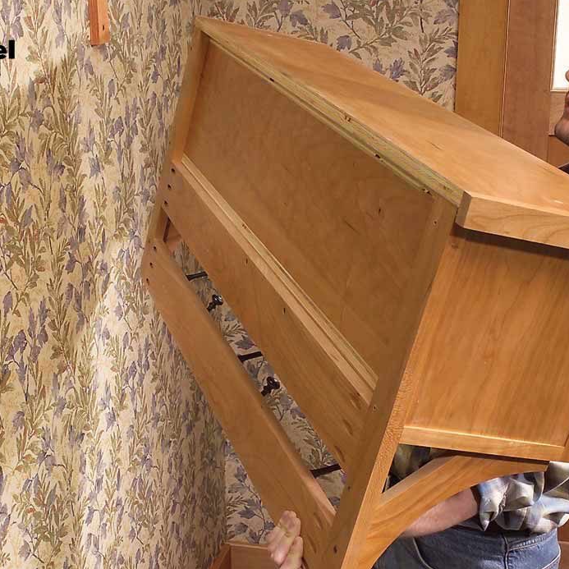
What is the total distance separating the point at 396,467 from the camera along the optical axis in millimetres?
1473

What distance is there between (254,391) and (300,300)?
27 centimetres

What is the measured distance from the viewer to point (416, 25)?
2.68m

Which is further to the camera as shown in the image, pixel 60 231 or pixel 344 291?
pixel 60 231

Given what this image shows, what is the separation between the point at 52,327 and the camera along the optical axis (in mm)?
1832

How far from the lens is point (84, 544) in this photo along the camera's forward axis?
2014mm

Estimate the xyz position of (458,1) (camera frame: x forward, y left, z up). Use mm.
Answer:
(2643, -428, 697)

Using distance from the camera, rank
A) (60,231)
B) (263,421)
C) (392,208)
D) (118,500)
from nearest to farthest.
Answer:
(392,208)
(263,421)
(60,231)
(118,500)

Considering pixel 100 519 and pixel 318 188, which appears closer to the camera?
pixel 318 188

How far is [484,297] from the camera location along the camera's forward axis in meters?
1.07

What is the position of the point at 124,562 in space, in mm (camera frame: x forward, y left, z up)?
(2255, 351, -608)

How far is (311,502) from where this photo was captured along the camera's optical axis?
1280 mm

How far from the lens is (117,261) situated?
2136mm

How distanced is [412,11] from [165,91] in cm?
68

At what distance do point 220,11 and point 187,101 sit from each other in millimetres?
1008

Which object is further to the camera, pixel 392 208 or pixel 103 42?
pixel 103 42

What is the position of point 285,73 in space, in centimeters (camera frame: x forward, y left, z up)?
(141, 0, 28)

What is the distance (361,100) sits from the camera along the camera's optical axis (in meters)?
1.36

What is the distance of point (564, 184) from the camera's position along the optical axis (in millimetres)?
1183

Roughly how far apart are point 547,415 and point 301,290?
1.11 feet

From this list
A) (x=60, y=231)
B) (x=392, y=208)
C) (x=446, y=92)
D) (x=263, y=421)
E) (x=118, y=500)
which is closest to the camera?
(x=392, y=208)

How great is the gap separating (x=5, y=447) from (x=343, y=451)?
72 centimetres

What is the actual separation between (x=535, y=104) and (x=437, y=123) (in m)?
1.38
